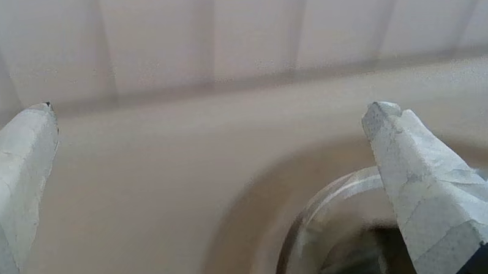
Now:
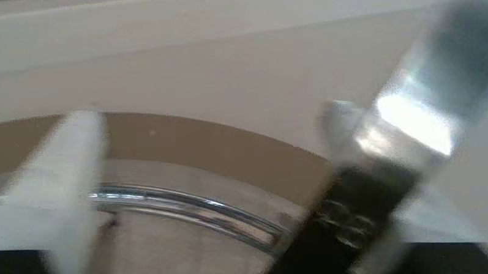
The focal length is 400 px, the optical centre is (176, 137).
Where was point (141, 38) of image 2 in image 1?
[424, 93]
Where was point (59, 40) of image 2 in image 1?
[379, 94]
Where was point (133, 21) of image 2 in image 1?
[422, 84]
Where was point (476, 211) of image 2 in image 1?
out of view
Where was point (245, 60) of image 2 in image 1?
out of view
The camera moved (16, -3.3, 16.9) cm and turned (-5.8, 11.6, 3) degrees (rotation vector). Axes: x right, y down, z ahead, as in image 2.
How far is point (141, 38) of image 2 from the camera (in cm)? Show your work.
Same point in image 1: (424, 93)
Lens distortion: small
Without the rotation = (424, 93) rotated by (5.8, -11.6, -3) degrees = (323, 48)
Disparity in x = 323 - 141 = 182 px
Pixels from centre = 323 - 176 = 147 px
Depth = (focal length * move right - pixels from centre * move ahead) / disparity = (400 * 16 - 147 * 16.9) / 182 = (6400 - 2484.3) / 182 = 3915.7 / 182 = 21.5 cm
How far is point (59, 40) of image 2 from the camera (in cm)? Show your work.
Same point in image 1: (379, 94)
Lens distortion: small
Without the rotation = (379, 94) rotated by (5.8, -11.6, -3) degrees = (285, 49)
Disparity in x = 285 - 59 = 226 px
Pixels from centre = 285 - 176 = 109 px
Depth = (focal length * move right - pixels from centre * move ahead) / disparity = (400 * 16 - 109 * 16.9) / 226 = (6400 - 1842.1) / 226 = 4557.9 / 226 = 20.2 cm
